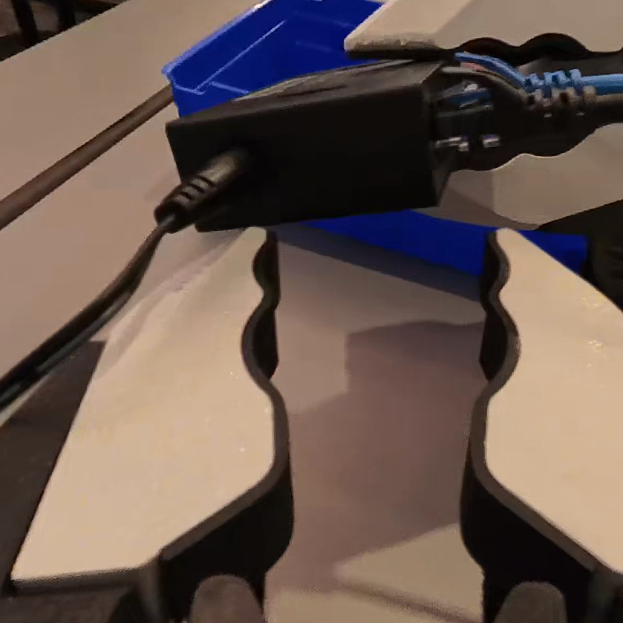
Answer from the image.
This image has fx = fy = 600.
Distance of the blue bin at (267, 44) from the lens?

0.506 m

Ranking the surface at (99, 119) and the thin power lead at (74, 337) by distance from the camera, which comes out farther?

the surface at (99, 119)

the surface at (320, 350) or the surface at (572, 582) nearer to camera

the surface at (572, 582)

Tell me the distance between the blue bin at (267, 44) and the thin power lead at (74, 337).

0.469 m

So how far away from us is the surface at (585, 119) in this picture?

0.107 m

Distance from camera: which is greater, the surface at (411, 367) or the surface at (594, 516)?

the surface at (411, 367)

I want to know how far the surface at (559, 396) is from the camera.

0.081 m

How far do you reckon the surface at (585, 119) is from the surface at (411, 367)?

0.264 m

